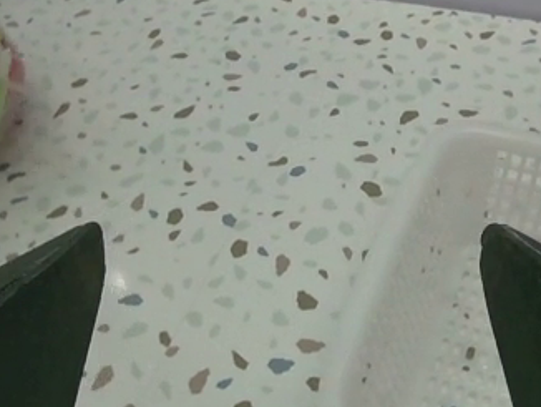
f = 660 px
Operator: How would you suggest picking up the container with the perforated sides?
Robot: Grip it gently by its rim and lift it level so it doesn't bend or tip.
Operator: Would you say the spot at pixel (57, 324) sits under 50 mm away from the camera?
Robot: no
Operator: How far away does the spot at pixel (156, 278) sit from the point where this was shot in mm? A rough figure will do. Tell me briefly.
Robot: Close to 547 mm.
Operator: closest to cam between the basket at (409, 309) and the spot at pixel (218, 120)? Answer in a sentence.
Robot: The basket at (409, 309) is in front.
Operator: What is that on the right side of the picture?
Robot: It's a white plastic basket with small holes in it.
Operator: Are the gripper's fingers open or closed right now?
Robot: Wide open.
